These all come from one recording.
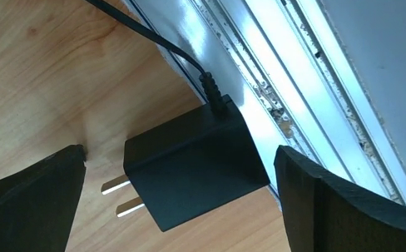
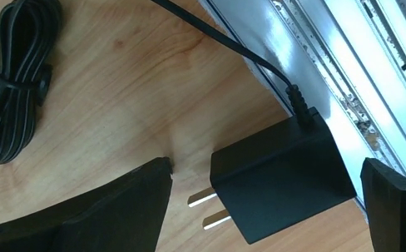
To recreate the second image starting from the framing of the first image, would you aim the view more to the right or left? left
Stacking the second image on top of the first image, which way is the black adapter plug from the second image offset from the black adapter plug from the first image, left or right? right
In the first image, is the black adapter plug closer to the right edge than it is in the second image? no
